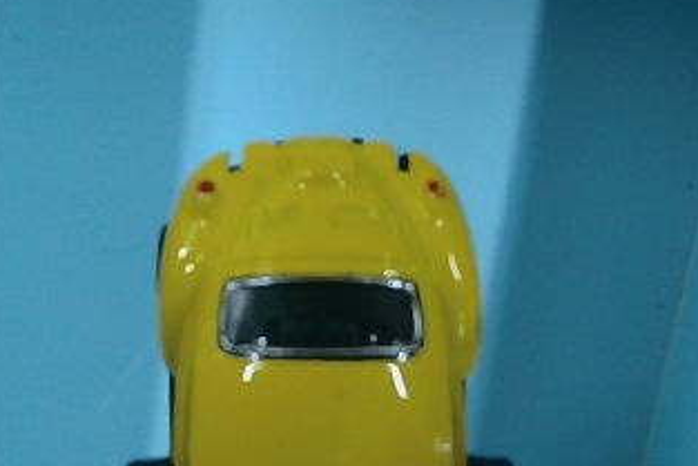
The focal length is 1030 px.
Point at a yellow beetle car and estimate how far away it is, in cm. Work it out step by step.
Location: (317, 277)
Edges: (172, 409), (462, 409)
Apparent size = 462 − 172 = 290 px
Real size ≈ 4.2 cm
Distance from the camera = focal length × real size / apparent size = 1030 × 4.2 / 290 = 14.9 cm
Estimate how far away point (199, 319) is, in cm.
14.6
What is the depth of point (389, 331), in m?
0.142
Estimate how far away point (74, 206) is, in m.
0.295
